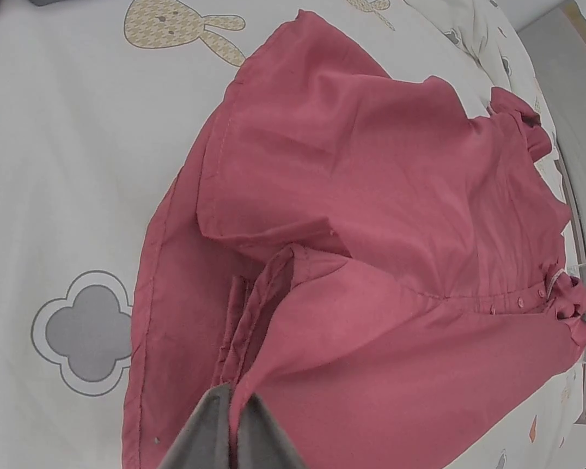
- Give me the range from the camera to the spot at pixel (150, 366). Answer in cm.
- Depth: 9.3 centimeters.
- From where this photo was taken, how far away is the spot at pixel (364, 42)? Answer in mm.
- I'd say 251 millimeters.
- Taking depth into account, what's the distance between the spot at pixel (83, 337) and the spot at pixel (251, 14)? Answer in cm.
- It's about 22.9 centimeters.
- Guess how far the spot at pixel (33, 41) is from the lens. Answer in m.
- It's 0.090 meters away.
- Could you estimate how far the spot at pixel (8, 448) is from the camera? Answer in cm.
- The camera is 5.3 centimeters from the spot at pixel (8, 448).
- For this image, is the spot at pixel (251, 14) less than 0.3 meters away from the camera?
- yes
